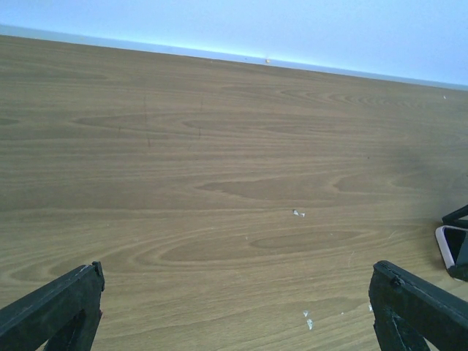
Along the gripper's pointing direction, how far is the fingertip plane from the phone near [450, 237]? Close to 25.6 cm.
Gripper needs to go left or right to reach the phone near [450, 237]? Right, that's it.
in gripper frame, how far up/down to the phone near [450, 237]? It's 17.6 cm down in the gripper's frame.
